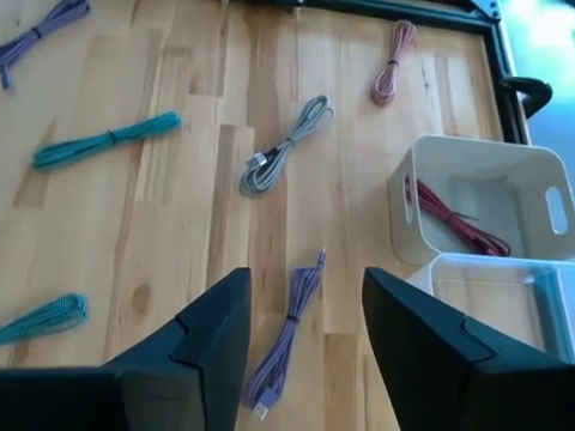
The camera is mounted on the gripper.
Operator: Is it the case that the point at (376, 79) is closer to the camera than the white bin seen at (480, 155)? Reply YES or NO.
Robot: NO
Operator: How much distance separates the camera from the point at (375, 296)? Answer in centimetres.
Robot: It's roughly 10 centimetres from the lens.
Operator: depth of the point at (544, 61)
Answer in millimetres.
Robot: That's 1926 millimetres.
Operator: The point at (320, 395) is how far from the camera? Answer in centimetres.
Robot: Its depth is about 41 centimetres.
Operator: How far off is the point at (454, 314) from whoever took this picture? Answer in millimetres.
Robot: 76 millimetres from the camera.
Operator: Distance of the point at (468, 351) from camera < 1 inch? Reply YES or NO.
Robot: NO
